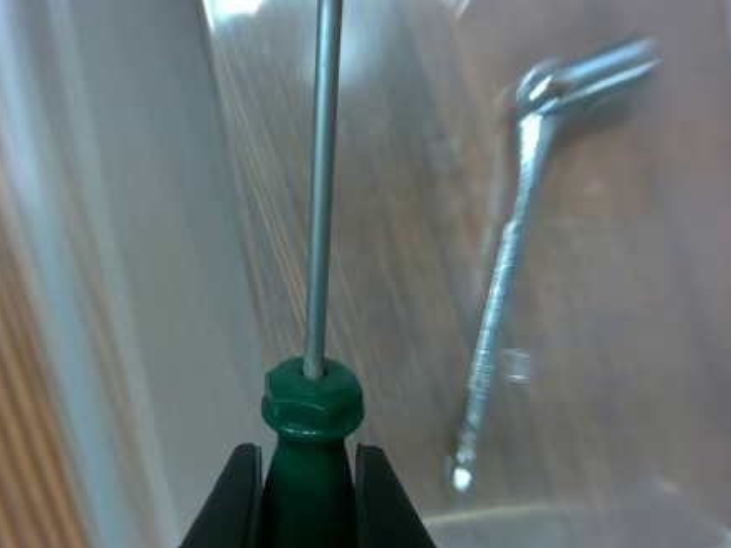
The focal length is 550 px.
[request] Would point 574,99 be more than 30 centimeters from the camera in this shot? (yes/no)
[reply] No
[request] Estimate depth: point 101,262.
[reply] 17.8 centimeters
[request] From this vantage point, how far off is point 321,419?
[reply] 7.9 centimeters
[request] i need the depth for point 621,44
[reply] 17.4 centimeters
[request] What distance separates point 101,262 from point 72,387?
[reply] 4.6 centimeters
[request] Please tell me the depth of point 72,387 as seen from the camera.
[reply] 18.1 centimeters
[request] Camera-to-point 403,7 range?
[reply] 17.3 centimeters
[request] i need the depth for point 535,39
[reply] 17.4 centimeters
